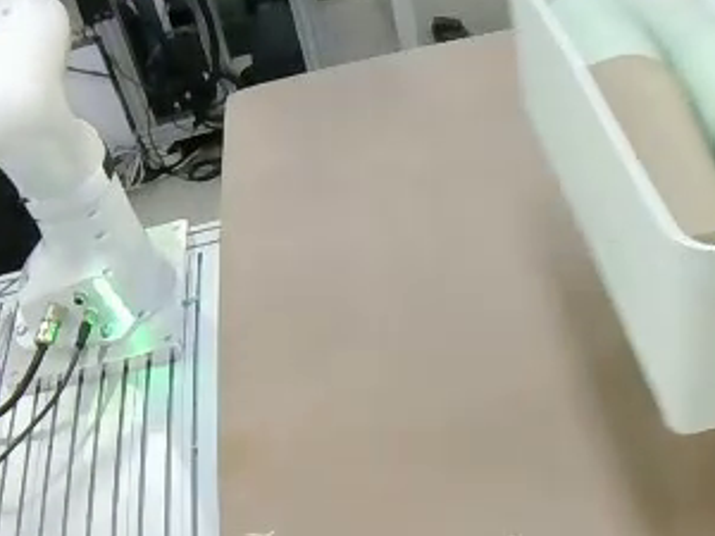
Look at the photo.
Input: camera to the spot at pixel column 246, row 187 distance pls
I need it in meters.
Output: 0.966 m
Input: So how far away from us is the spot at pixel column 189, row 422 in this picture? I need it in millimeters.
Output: 920 mm
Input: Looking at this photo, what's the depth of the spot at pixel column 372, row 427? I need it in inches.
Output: 26.9 in
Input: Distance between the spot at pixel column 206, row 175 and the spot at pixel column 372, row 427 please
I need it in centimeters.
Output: 204.2 cm
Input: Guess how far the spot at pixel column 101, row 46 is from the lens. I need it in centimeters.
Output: 240.8 cm
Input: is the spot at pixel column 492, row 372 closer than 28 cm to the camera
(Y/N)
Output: N
